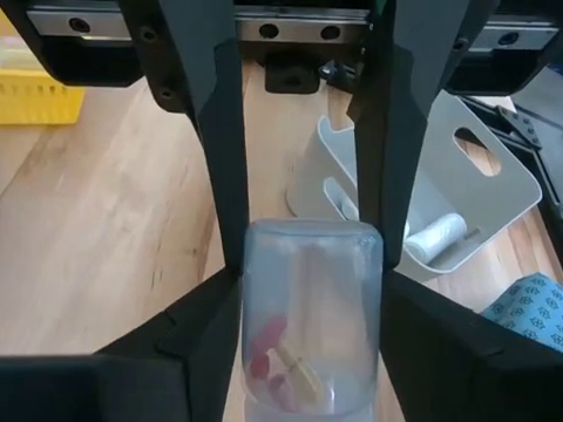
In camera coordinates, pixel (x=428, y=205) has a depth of 0.392 metres.
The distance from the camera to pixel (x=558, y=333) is 0.259 metres.
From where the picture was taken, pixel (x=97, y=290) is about 0.229 metres away.
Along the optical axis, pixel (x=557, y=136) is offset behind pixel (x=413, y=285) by 2.657 metres.
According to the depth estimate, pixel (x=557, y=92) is 3.268 metres from the camera.
